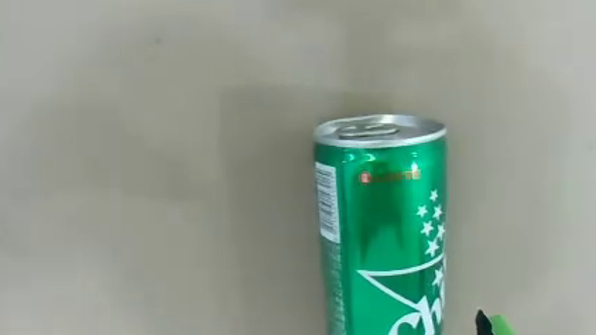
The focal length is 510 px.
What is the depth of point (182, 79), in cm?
20.9
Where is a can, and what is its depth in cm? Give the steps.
Location: (383, 273)
Edges: (323, 274), (445, 269)
Apparent size = sqrt((445 - 323)^2 + (274 - 269)^2) = 122 px
Actual size ≈ 4.8 cm
Depth = focal length * actual size / apparent size = 510 * 4.8 / 122 = 20.1 cm
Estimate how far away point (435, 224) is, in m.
0.18
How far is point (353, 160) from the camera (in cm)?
17.3
